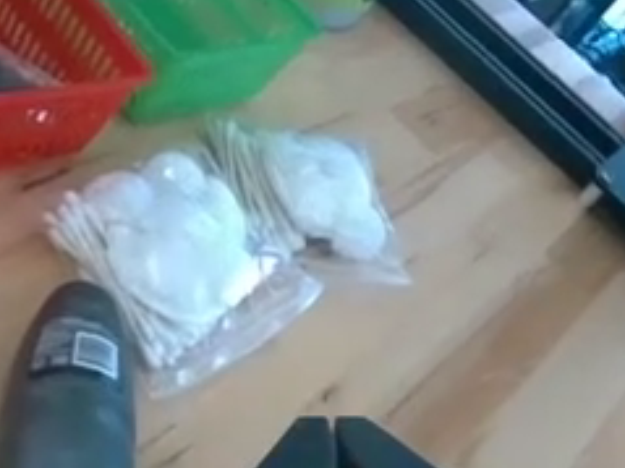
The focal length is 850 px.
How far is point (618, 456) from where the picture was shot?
0.436 meters

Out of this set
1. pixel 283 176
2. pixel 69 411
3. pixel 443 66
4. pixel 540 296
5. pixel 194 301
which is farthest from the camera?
pixel 443 66

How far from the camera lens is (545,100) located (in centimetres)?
65.6

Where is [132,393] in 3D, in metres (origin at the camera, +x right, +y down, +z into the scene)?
(-0.063, 0.055, 0.288)

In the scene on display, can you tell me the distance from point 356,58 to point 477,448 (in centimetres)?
29.2

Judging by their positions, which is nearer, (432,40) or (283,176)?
(283,176)

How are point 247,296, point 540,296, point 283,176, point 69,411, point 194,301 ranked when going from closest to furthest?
point 69,411
point 194,301
point 247,296
point 283,176
point 540,296

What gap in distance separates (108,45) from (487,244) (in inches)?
9.83

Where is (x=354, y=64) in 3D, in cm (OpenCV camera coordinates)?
(2.7, -11.1, 57.4)

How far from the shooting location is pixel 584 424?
1.437 ft

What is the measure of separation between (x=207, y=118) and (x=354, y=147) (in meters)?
0.080

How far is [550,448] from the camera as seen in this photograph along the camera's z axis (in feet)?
1.360

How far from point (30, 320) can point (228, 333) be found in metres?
0.083

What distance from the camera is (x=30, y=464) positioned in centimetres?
24.0

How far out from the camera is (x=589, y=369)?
1.549ft

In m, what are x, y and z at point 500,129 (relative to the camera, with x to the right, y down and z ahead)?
(0.132, -0.072, 0.615)

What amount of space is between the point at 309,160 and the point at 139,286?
135 mm

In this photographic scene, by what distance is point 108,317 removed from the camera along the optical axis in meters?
0.313

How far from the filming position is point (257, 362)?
14.17 inches

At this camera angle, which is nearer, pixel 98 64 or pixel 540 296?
pixel 98 64

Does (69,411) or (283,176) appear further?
(283,176)

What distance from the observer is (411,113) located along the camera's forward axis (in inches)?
22.36

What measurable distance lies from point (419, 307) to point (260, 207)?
9.8 cm
